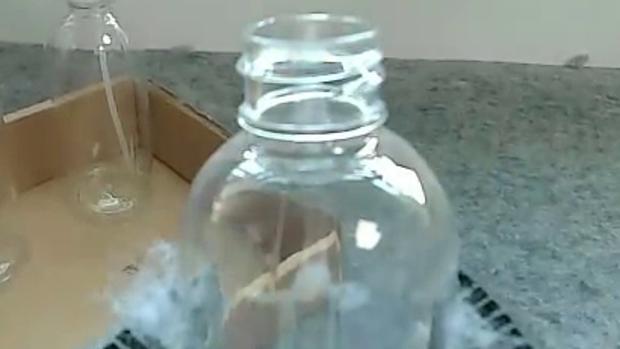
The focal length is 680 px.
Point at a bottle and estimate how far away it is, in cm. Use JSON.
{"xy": [97, 92], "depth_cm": 28.1}
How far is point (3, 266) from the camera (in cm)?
28.9
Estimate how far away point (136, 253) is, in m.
0.30
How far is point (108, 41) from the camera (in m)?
0.27
